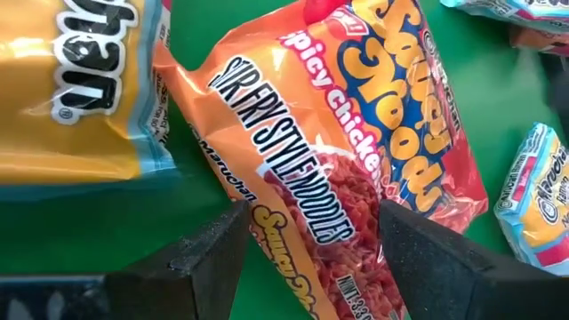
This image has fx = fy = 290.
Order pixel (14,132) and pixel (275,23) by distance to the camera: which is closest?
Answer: Pixel (14,132)
